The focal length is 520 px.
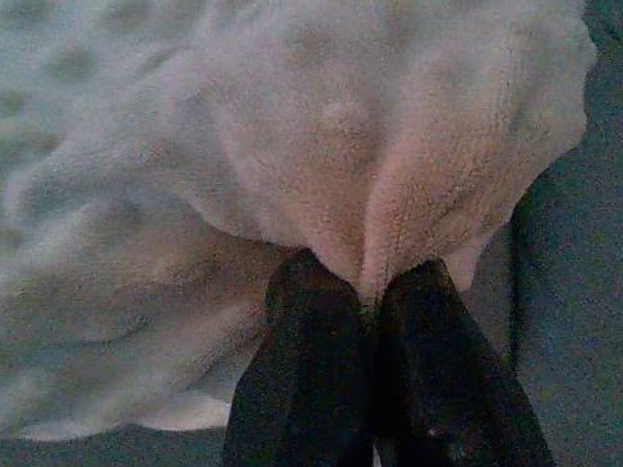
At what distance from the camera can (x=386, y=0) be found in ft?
0.303

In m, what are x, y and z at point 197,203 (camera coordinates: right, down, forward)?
(-0.020, -0.005, 0.090)

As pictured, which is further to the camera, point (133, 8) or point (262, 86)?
point (133, 8)

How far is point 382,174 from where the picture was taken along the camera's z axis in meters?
0.081

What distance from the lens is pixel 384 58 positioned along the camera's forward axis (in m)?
0.087

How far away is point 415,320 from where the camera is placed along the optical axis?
0.070 m

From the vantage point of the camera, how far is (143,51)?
0.117m

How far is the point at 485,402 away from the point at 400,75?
2.12 inches

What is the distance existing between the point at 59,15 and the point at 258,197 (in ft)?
0.264

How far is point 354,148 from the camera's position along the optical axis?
82 millimetres

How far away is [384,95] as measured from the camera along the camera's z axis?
0.085m

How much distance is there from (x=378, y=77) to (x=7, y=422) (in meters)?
0.093

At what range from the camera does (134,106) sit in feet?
0.315

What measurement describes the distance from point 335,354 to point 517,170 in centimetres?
4.4

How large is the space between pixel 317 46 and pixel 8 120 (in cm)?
7.0

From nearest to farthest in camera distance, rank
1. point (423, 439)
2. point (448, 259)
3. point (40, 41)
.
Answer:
point (423, 439) → point (448, 259) → point (40, 41)

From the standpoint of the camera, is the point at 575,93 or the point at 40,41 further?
the point at 40,41

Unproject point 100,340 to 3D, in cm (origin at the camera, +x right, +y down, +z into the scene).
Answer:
(-3.9, 2.0, 9.7)

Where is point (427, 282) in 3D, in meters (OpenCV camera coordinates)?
(0.017, 0.007, 0.075)

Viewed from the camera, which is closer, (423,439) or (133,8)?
(423,439)

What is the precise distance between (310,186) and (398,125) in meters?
0.018

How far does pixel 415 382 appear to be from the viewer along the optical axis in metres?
0.064

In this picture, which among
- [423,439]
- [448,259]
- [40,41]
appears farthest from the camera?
[40,41]
